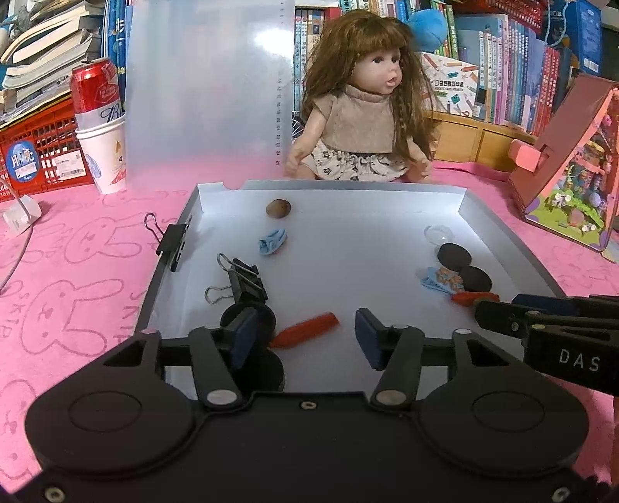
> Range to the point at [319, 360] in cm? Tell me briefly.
16.1 cm or so.
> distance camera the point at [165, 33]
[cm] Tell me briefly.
Around 26.4 cm.
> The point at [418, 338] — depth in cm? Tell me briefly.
About 8.8 cm from the camera.
